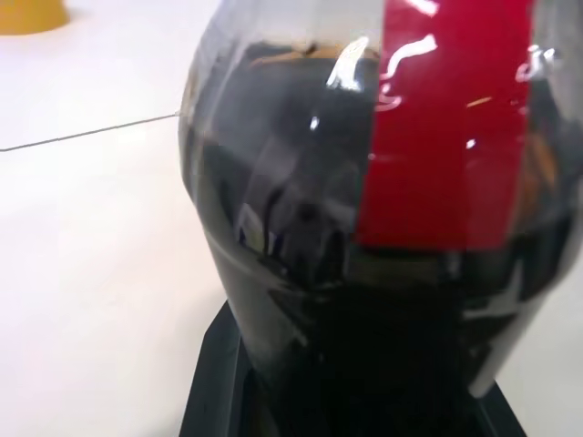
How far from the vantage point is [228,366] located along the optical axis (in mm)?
69

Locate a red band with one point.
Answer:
[446,127]

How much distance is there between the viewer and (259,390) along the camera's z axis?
6.1cm
